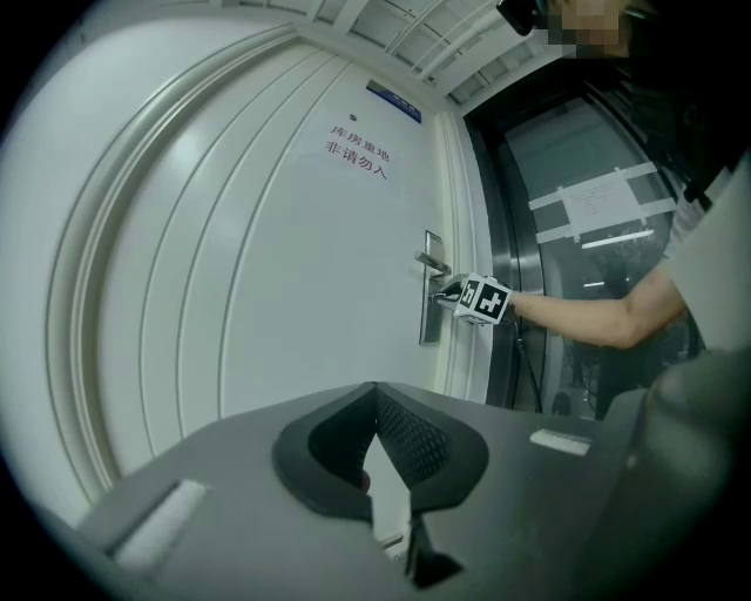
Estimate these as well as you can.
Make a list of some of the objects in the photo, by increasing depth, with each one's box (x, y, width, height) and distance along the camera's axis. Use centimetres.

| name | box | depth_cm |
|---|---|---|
| black and white marker cube | [454, 274, 58, 51] | 27.4 |
| white paper sheet | [290, 110, 116, 86] | 40.9 |
| metal door handle | [414, 251, 38, 25] | 41.2 |

